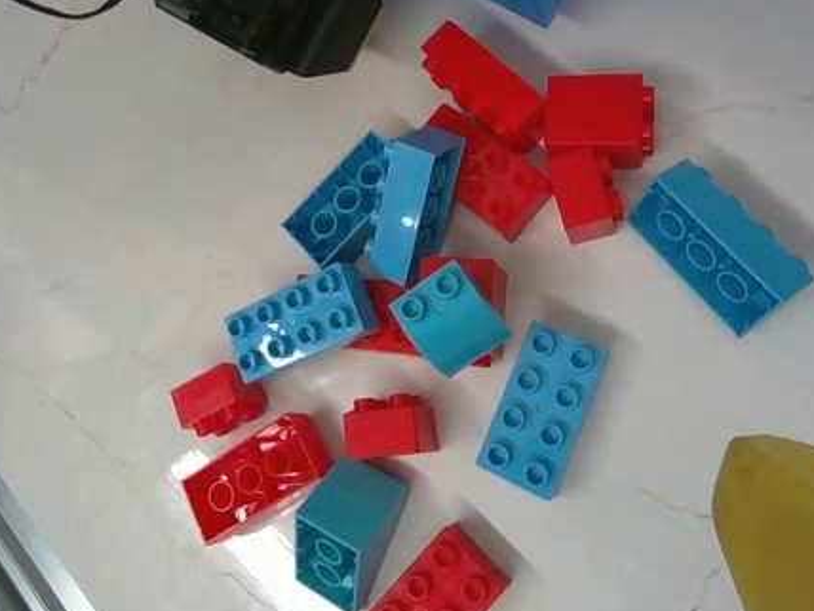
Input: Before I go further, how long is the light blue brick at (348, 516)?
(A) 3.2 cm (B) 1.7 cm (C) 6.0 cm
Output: (C) 6.0 cm
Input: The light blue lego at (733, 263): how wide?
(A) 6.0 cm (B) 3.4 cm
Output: (B) 3.4 cm
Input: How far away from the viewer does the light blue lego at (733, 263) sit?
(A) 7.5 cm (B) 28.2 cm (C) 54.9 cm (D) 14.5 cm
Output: (B) 28.2 cm
